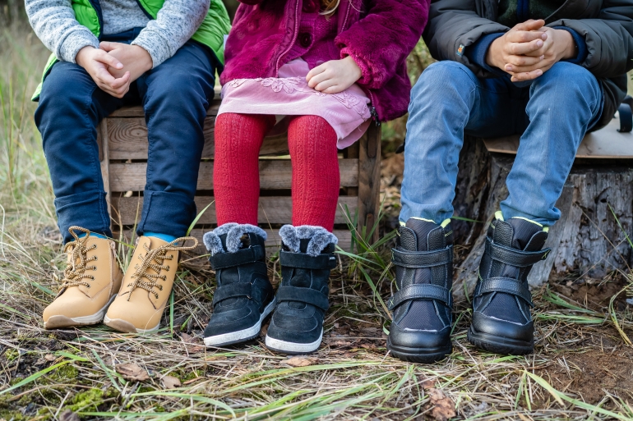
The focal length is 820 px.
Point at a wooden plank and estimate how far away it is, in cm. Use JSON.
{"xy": [205, 174], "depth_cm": 124.0}
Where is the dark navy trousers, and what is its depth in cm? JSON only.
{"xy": [167, 139], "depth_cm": 110.5}
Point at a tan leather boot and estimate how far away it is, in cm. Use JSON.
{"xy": [85, 282], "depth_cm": 105.3}
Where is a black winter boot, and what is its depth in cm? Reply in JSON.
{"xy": [422, 292], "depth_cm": 99.3}
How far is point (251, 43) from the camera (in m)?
1.155
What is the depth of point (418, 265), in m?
1.004
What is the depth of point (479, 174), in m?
1.284
